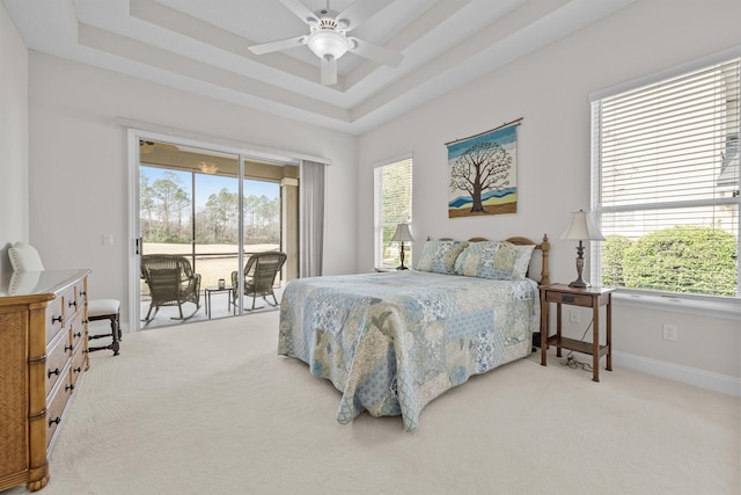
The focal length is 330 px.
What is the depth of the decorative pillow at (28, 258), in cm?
249.4
